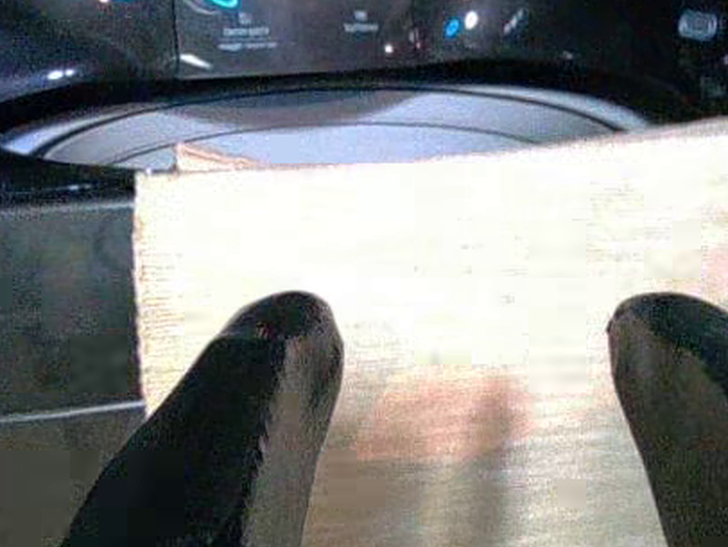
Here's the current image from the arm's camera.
lens-to-spot at pixel x=569, y=74 distance: 57.0 cm.
the spot at pixel x=83, y=316 camera depth: 16.4 cm.
relative depth the spot at pixel x=483, y=106 wrt the spot at pixel x=36, y=460: 44.2 cm.
depth reading for the spot at pixel x=69, y=309: 16.3 cm.
the spot at pixel x=56, y=314 camera range: 16.4 cm.
sensor-to-spot at pixel x=572, y=257 distance: 16.6 cm.
